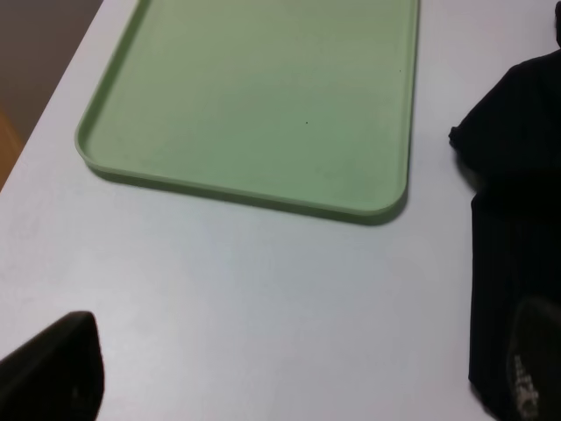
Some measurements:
Tell me if the black short-sleeved cotton T-shirt located at (517, 174) is farther away than the spot at (280, 128). Reply YES or NO.
NO

Tell me if the bare white tabletop located at (262, 290) is farther away than the spot at (138, 97). Reply YES or NO.
NO

Tell me if the spot at (243, 315) is farther away than the spot at (443, 196). Reply YES or NO.
NO

Tell me if the spot at (167, 59) is farther away than the spot at (102, 188). Reply YES or NO.
YES

From the camera, how far is the spot at (386, 344), in cm? Leave out the unit.
36.3

Give an estimate of the distance between the spot at (443, 196) and the bare white tabletop located at (262, 290). [cm] Leave out the unit.
16.5

